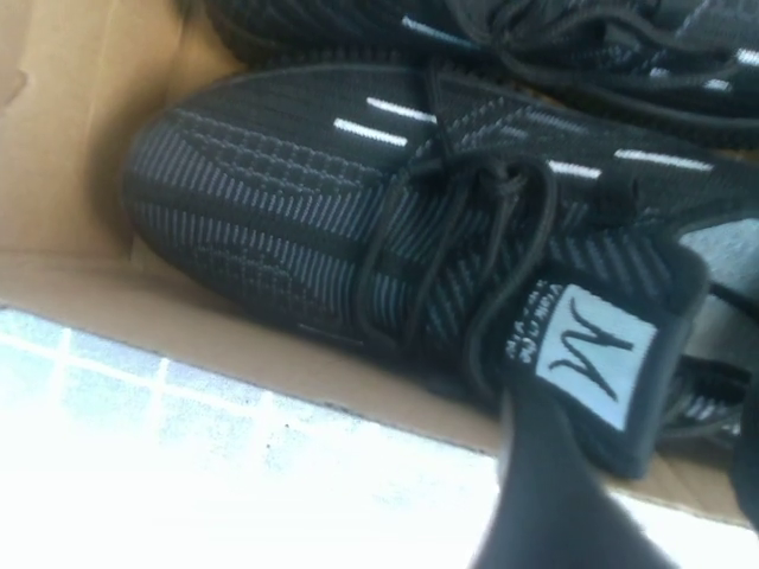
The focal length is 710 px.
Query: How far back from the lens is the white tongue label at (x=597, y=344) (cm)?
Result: 16.9
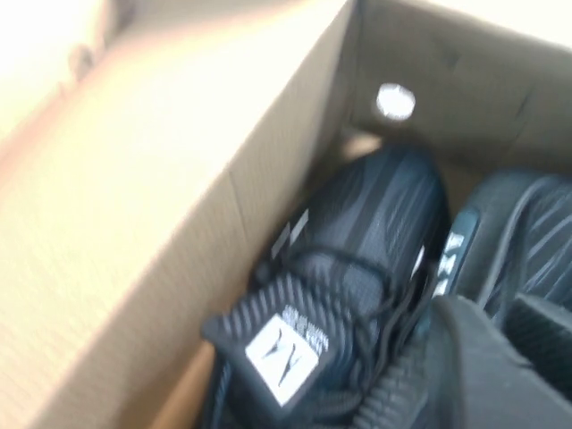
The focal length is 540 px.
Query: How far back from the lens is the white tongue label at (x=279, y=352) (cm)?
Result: 21.5
